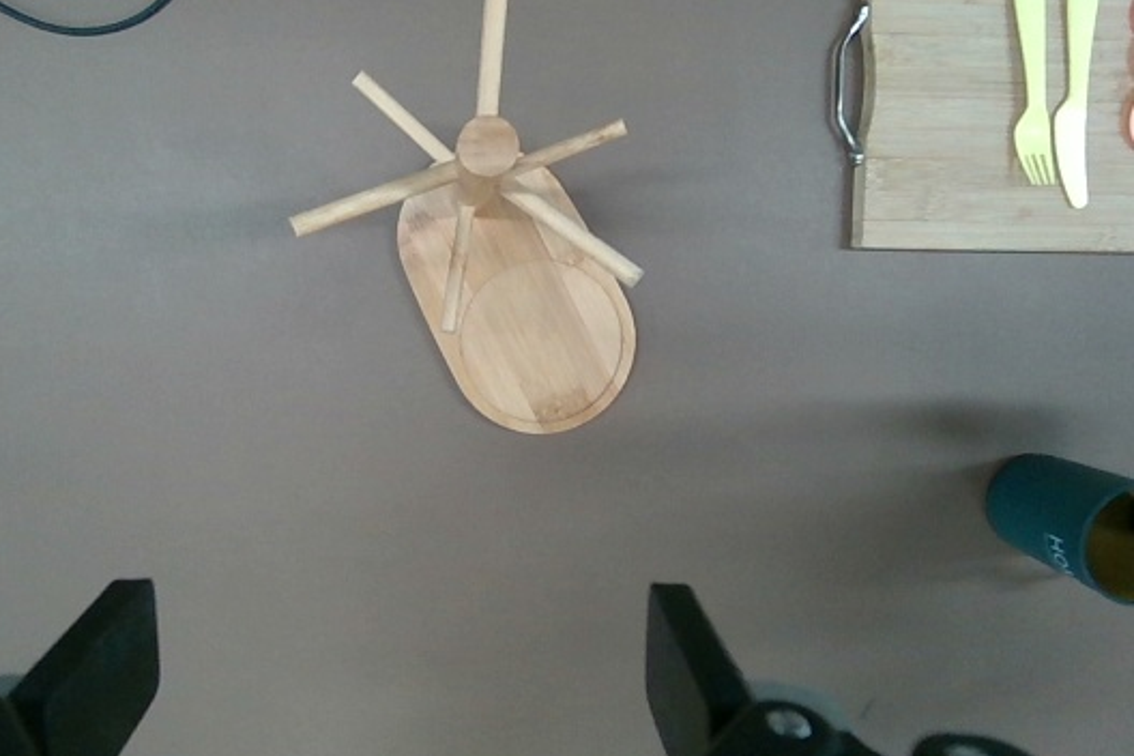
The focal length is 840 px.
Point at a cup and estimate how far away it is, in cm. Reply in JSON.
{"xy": [1059, 510], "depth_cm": 56.4}
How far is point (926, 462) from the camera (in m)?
0.634
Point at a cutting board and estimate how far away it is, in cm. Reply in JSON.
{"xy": [941, 183], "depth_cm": 60.3}
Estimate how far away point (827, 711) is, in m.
0.644
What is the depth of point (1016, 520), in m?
0.603
